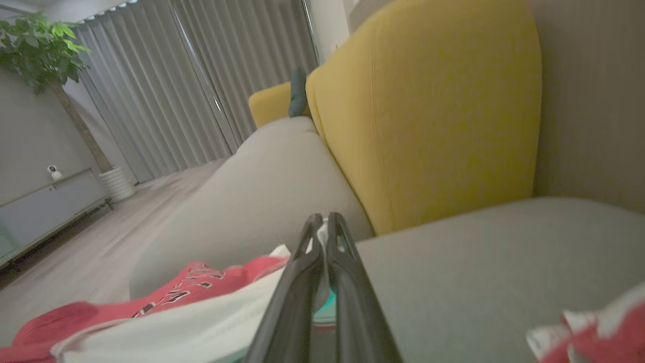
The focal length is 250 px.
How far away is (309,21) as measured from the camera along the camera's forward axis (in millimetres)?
3011

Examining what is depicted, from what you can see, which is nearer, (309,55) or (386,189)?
(386,189)

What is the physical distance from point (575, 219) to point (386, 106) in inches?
11.23

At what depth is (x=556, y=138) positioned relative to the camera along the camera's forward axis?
1.316ft

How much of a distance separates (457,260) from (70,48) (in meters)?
4.110

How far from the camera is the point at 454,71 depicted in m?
0.357

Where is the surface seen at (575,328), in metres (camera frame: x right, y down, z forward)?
(0.164, 0.083, 0.153)

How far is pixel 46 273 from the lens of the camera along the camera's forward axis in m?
1.572

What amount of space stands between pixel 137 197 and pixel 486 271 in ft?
11.604

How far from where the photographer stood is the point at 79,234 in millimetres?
2177

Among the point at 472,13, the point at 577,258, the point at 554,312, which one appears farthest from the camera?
the point at 472,13

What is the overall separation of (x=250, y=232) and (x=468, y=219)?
40.7cm

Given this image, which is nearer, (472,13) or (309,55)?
(472,13)

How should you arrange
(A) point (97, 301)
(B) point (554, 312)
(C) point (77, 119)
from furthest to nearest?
(C) point (77, 119) > (A) point (97, 301) > (B) point (554, 312)

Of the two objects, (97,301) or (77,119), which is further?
(77,119)

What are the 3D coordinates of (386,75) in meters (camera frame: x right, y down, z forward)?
(0.093, -0.186, 0.365)

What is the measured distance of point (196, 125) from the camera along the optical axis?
3399mm

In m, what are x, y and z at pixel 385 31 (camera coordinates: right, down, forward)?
(0.091, -0.249, 0.357)

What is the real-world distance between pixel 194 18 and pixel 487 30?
12.149 ft

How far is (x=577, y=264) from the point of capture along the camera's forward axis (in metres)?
0.226

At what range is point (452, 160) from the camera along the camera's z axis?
0.408 meters

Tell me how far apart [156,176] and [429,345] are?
426.0cm

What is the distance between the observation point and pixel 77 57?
2635mm
